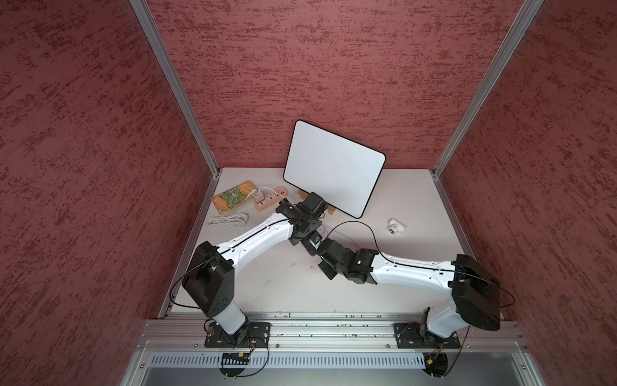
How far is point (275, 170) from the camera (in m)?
1.240
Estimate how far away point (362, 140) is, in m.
1.127
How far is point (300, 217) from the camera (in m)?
0.587
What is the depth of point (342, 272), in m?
0.641
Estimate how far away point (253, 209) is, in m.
1.053
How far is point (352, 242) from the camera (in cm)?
97.4
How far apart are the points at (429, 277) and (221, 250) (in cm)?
42.5
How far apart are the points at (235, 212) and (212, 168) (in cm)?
33.9
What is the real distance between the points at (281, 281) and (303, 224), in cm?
38.1
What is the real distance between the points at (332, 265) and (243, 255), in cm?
26.8
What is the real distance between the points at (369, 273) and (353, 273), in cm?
5.0
